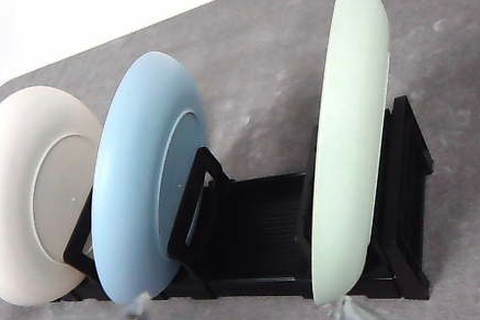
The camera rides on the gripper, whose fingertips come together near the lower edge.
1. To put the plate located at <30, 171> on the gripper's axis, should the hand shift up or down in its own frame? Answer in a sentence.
To aim directly at the plate located at <30, 171>, the end effector must shift, in its own frame, down.
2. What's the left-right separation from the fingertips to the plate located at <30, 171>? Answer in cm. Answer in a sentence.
With respect to the gripper tips, the lateral displacement of the plate located at <30, 171> is 17.7 cm left.
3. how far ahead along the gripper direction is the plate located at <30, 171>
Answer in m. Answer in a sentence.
Ignoring sideways offset, the plate located at <30, 171> is ahead of the fingertips along the gripper's pointing direction by 0.279 m.
